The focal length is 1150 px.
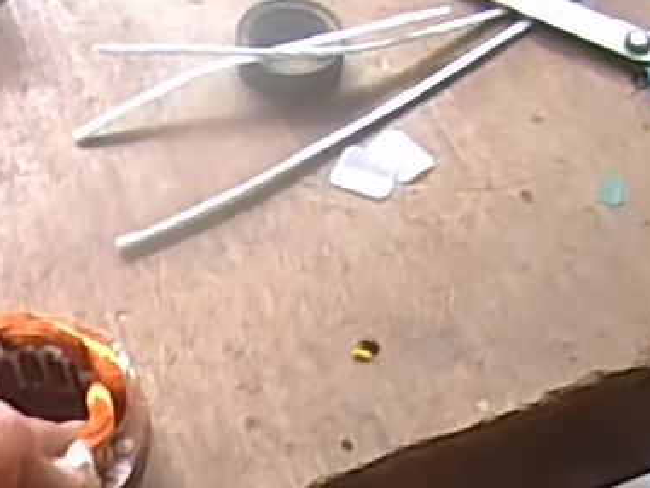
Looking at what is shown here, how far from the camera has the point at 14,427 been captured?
0.296 meters

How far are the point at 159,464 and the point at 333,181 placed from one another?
139 millimetres

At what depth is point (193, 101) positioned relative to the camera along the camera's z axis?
1.607ft

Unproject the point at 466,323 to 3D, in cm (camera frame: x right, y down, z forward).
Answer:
(5.3, 2.9, 43.5)

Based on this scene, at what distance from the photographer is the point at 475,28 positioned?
0.524 meters

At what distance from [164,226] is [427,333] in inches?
4.29

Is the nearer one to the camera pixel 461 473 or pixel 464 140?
pixel 461 473

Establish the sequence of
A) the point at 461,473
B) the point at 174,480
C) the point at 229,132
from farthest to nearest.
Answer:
the point at 229,132, the point at 461,473, the point at 174,480

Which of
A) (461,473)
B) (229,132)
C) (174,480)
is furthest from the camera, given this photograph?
(229,132)

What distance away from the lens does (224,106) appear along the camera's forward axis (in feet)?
1.604

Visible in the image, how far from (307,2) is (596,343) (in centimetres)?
19.9

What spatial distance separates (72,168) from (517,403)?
199mm

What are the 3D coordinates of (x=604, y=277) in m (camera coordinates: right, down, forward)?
(0.108, 0.013, 0.452)

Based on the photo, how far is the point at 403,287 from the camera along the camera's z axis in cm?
44.3

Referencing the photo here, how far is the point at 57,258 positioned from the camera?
1.443 feet

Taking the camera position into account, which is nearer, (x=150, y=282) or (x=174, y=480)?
(x=174, y=480)

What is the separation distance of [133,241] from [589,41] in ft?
0.750

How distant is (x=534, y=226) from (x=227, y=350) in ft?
0.442

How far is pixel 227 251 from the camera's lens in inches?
17.56

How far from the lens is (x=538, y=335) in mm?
435

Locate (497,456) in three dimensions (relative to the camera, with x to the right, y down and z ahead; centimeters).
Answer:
(6.3, 7.8, 43.3)

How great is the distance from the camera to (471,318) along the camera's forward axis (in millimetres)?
436
